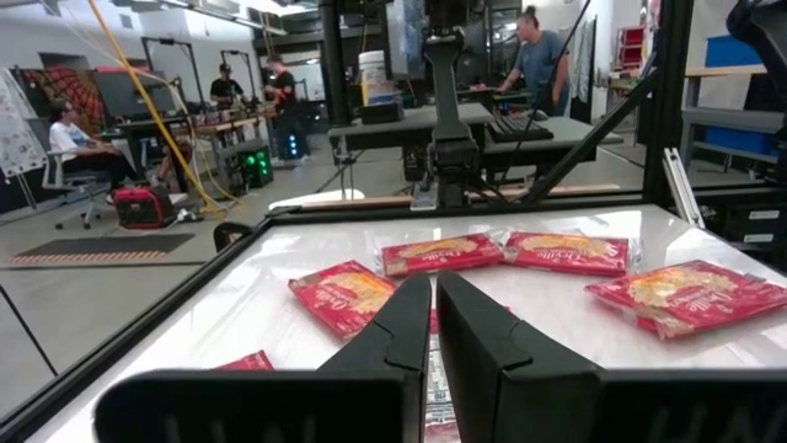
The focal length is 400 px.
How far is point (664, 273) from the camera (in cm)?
44.7
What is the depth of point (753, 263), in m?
0.47
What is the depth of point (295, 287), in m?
0.51
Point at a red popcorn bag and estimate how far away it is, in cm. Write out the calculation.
Pixel: (471, 251)
Opposite edges: (382, 264), (495, 247)
Size in pixels = √((495 − 382)² + (264 − 247)²) = 114 px
Actual size ≈ 16.4 cm
Depth = focal length × actual size ÷ size in pixels = 400 × 16.4 ÷ 114 = 57.5 cm
